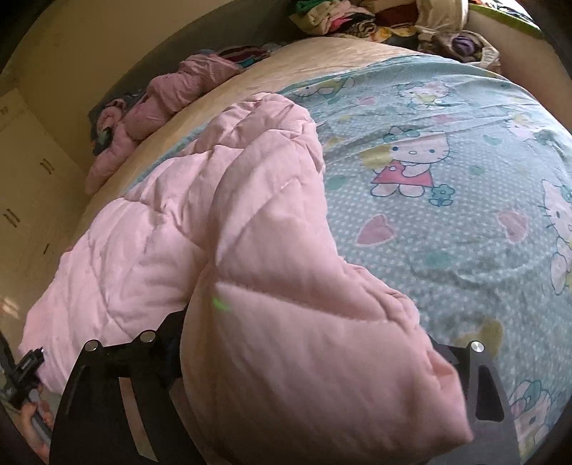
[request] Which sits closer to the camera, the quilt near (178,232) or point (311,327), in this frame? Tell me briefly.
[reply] That would be point (311,327).
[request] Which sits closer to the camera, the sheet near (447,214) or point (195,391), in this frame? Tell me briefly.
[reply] That would be point (195,391).
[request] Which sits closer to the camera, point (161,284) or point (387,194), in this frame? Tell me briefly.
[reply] That would be point (161,284).
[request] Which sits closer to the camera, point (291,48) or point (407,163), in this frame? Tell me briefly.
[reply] That would be point (407,163).
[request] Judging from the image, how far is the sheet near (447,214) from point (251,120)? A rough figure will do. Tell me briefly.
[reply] Estimated: 17 cm.
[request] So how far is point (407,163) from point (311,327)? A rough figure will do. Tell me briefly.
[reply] Around 18 cm, point to point.
